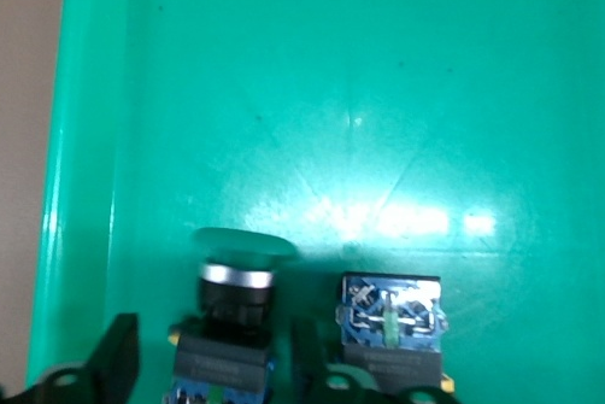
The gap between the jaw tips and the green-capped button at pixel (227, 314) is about 0.4 in.
